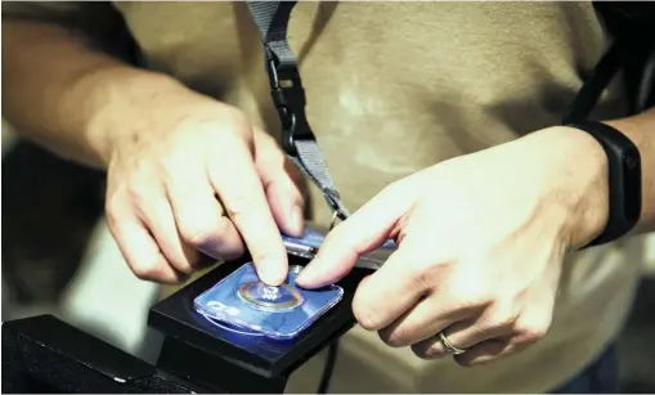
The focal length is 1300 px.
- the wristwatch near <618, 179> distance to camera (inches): 23.7
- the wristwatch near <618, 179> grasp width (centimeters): 1.5
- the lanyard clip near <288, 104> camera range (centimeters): 61.4
